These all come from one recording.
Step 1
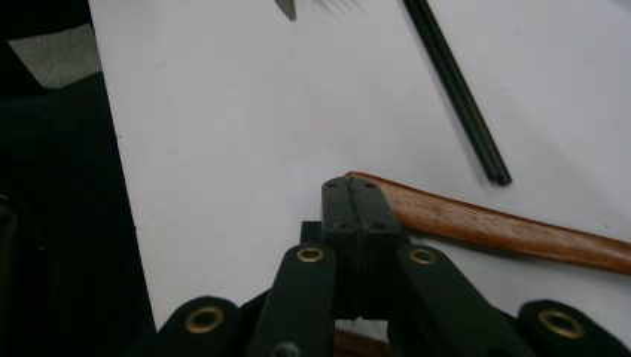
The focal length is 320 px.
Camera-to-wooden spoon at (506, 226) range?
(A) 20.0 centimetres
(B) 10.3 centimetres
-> (B) 10.3 centimetres
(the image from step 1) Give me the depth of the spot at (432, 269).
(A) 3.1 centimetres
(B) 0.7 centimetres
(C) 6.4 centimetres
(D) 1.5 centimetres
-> (C) 6.4 centimetres
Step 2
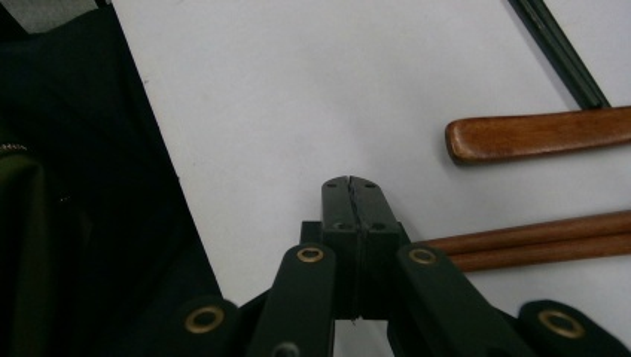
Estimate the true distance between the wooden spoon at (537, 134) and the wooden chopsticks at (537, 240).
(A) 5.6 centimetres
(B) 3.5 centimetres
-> (B) 3.5 centimetres
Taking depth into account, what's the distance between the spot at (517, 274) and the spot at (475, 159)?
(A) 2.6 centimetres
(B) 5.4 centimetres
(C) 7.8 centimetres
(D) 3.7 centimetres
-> (D) 3.7 centimetres
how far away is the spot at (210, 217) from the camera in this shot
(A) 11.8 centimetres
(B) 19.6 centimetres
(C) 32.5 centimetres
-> (A) 11.8 centimetres
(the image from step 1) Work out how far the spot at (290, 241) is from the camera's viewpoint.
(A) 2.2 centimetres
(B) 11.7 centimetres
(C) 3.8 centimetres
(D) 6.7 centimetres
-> (B) 11.7 centimetres
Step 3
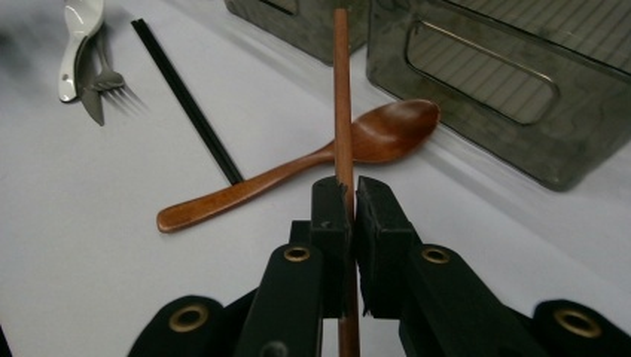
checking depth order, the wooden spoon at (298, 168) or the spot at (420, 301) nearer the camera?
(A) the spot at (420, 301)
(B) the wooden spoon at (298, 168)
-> (A) the spot at (420, 301)
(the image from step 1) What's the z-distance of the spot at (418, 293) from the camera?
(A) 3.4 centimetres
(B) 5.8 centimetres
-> (B) 5.8 centimetres
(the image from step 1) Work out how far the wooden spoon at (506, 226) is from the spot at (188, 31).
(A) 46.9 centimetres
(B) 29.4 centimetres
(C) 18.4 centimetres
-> (C) 18.4 centimetres
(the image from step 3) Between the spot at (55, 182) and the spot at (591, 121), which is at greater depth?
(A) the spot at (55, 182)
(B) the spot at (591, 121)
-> (A) the spot at (55, 182)
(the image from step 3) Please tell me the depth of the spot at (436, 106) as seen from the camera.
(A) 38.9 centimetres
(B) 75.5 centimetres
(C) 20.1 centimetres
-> (C) 20.1 centimetres
